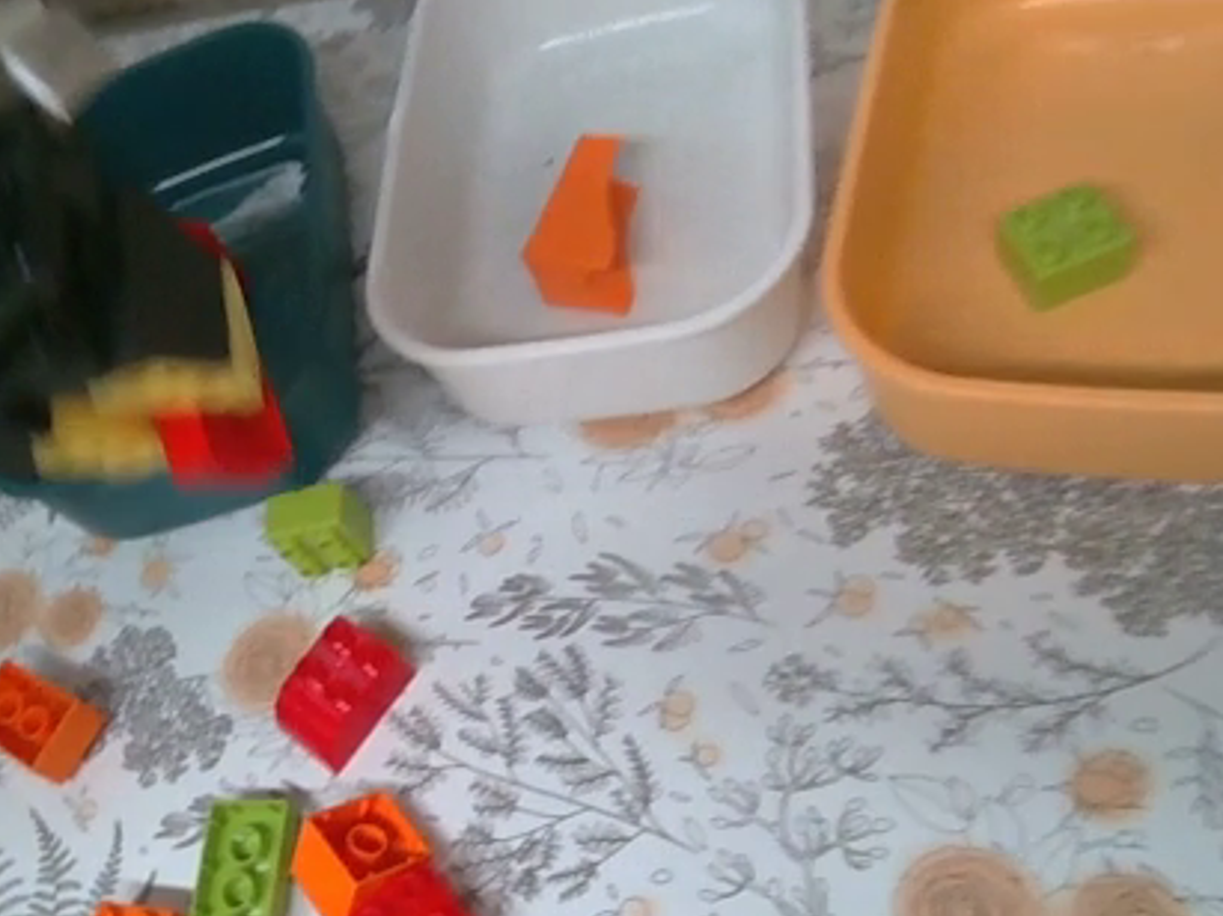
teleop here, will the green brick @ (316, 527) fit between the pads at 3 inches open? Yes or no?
Yes
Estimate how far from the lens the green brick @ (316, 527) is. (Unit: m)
Maybe 0.435 meters.
